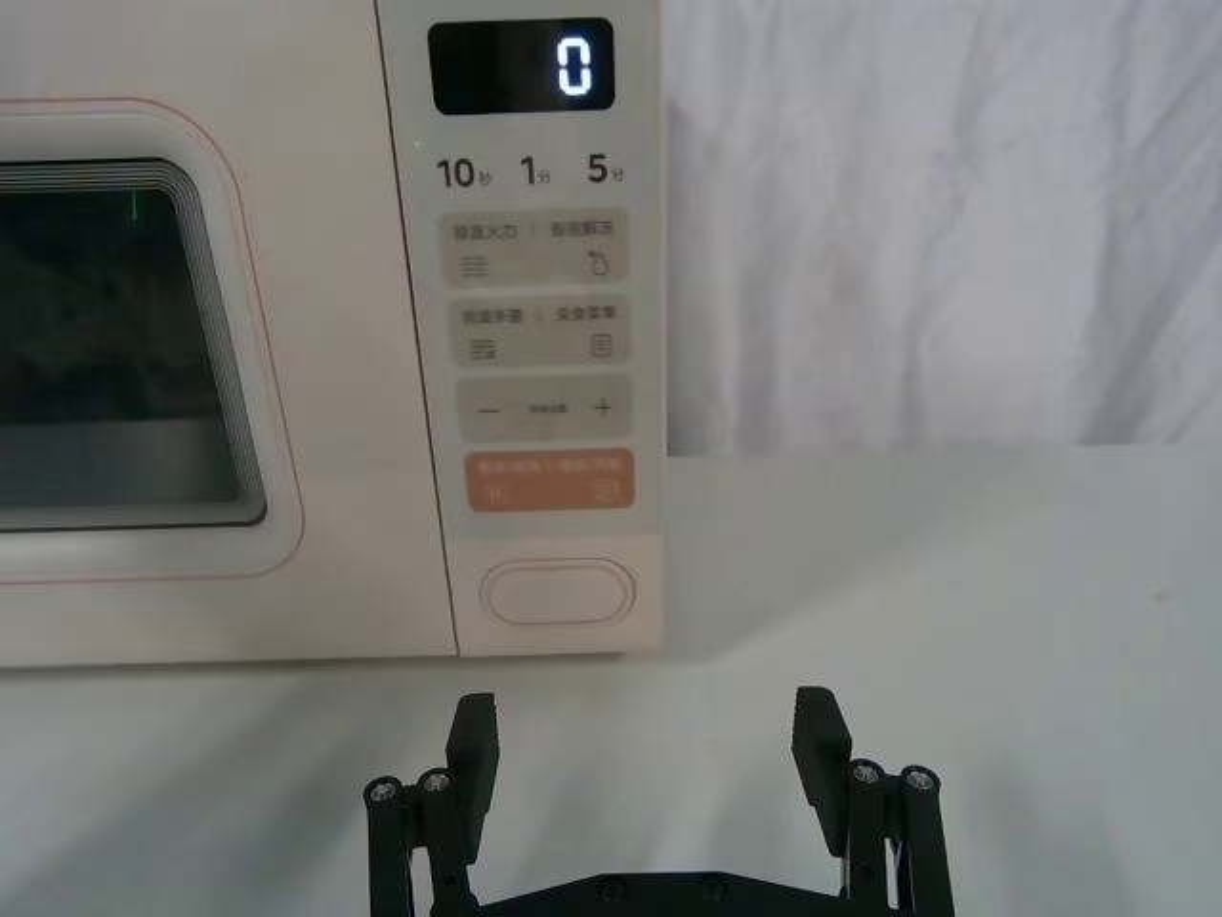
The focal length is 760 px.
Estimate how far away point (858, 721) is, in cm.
27.5
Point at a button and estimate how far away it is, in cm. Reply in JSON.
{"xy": [524, 591], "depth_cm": 27.8}
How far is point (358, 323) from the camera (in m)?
0.24
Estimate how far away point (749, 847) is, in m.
0.23
